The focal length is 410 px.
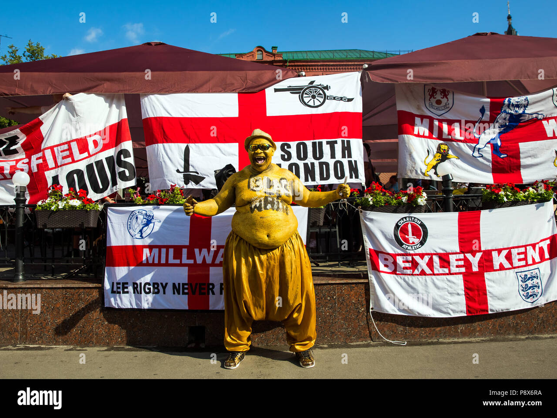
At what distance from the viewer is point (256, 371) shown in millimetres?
3790

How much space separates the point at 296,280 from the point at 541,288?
2.91 m

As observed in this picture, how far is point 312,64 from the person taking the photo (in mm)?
26759

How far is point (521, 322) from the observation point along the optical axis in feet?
15.3

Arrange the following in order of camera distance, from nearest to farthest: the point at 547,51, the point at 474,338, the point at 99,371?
the point at 99,371 → the point at 474,338 → the point at 547,51

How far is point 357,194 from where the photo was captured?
5.41m

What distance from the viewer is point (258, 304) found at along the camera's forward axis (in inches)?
153

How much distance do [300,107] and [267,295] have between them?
2771mm

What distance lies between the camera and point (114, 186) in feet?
18.1

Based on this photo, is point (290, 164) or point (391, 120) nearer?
point (290, 164)

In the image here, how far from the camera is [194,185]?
5.50 meters

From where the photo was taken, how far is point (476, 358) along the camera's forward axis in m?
3.98

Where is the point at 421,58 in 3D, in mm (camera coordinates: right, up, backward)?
(1853, 1946, -5358)

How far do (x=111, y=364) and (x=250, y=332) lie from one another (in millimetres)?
1392

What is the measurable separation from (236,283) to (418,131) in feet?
10.9

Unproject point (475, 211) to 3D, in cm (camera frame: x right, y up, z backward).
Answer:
(219, -3, -460)

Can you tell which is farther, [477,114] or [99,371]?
[477,114]

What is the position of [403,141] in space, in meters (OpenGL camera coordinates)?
(1.67, 0.89, -5.51)

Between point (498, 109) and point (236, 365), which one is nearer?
point (236, 365)

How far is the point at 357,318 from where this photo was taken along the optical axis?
455 centimetres

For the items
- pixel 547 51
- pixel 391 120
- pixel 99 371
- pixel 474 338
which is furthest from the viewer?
pixel 391 120

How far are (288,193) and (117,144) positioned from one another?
2.90 m

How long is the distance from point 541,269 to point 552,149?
1.83 metres
